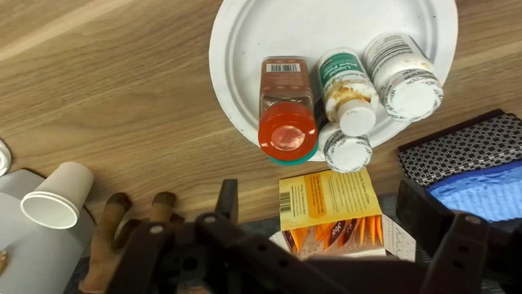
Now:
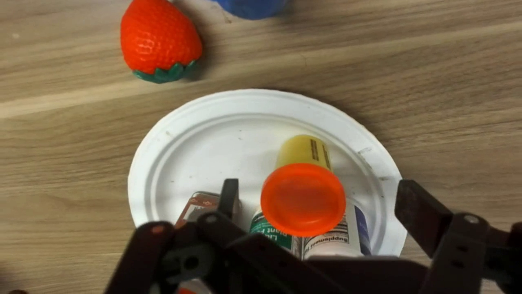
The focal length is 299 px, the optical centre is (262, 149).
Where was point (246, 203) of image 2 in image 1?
[310, 60]
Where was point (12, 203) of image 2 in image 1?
[103, 109]
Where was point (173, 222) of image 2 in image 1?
[248, 92]
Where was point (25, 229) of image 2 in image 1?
[117, 132]
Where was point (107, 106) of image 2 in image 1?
out of view
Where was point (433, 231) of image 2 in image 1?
on the gripper
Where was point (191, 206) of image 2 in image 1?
[268, 64]
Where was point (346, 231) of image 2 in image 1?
[408, 47]
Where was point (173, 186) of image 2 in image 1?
[244, 58]
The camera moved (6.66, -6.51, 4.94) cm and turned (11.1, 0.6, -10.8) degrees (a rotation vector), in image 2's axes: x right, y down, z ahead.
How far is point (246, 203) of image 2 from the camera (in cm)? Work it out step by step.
Same point in image 1: (310, 60)
Lens distortion: small
With the camera's turn undone = (310, 60) rotated by (-11.1, -0.6, 10.8) degrees = (315, 130)
Parallax in y = 130 − 203 = -73 px
Pixels from centre = 130 − 149 = -19 px
Depth = (focal length × move down − pixels from centre × move ahead) / parallax = (299 × (-6.51) − (-19) × 4.94) / (-73) = (-1946.49 − (-93.86)) / (-73) = -1852.63 / (-73) = 25.4 cm
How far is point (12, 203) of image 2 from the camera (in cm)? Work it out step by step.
Same point in image 1: (103, 109)
Lens distortion: small
With the camera's turn undone = (103, 109) rotated by (-11.1, -0.6, 10.8) degrees = (106, 138)
Parallax in x = 106 − 12 = 94 px
Pixels from centre = 106 − 262 = -156 px
Depth = (focal length × move right − pixels from centre × move ahead) / parallax = (299 × 6.66 − (-156) × 4.94) / 94 = (1991.34 − (-770.64)) / 94 = 2761.98 / 94 = 29.4 cm
